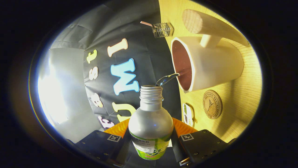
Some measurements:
What is the distance between the camera and the point at [110, 119]? Roughly is fine.

Close to 0.83 m.

How far from the camera would you say the cup at [209, 67] is? Roughly is fine.

Maybe 0.05 m.

Figure out the depth difference between the point at [93, 67] and the closer point at [146, 109]
Roughly is fine.

Estimated 0.71 m.

Distance between the point at [110, 119] and the cup at [209, 67] please
Roughly is fine.

1.10 m or so.

Can you estimate how far the point at [126, 95] is from the point at [93, 67]? Roughly is fine.

That's roughly 0.70 m.

How far does the point at [126, 95] lie from the point of view of this shot? Roughly is fine.

Around 0.71 m.

